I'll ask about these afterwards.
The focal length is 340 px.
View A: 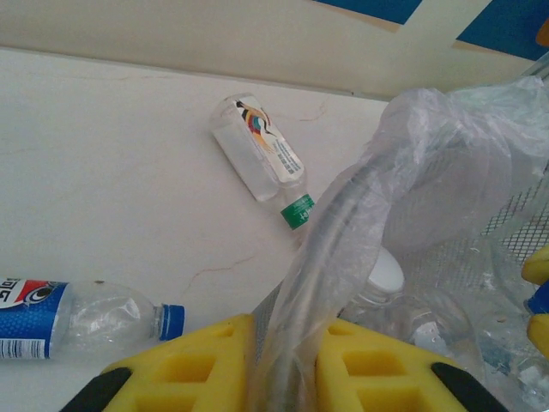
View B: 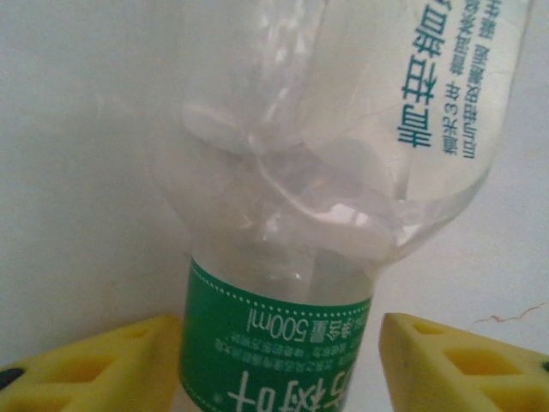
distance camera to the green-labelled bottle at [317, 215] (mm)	103
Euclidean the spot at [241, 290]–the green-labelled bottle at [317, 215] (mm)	44
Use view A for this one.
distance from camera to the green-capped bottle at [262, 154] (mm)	390
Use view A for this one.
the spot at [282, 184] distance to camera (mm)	391
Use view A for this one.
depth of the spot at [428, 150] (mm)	120
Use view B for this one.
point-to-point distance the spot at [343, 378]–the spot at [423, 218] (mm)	79
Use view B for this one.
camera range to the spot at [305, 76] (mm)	101
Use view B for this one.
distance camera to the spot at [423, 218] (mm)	131
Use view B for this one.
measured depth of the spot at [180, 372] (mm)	81
